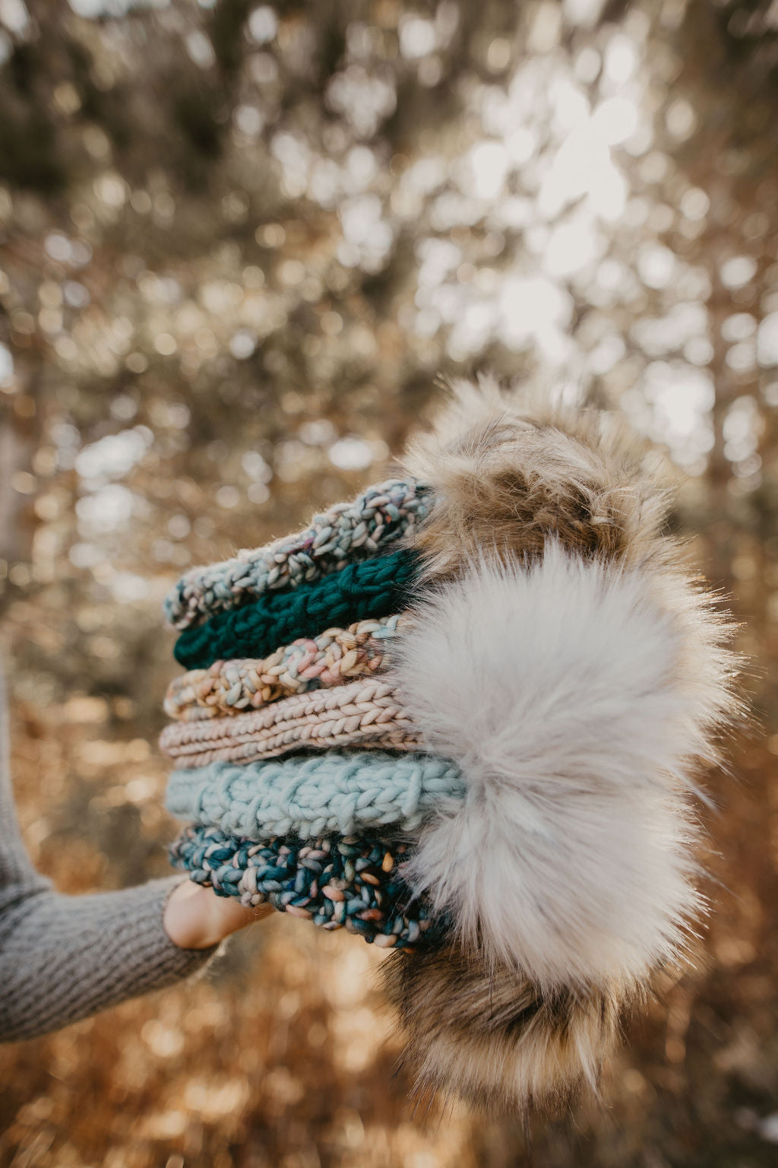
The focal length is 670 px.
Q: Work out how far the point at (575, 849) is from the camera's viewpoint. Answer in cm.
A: 28.6 centimetres
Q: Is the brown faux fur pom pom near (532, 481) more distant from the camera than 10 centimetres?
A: yes
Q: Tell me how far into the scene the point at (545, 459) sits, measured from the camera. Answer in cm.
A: 31.7 centimetres
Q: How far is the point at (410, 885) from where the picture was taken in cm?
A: 31.0 centimetres
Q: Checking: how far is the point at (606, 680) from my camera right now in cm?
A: 28.8 centimetres
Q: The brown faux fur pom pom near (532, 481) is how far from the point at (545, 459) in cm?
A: 1.3 centimetres
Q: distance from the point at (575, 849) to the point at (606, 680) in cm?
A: 7.4 centimetres
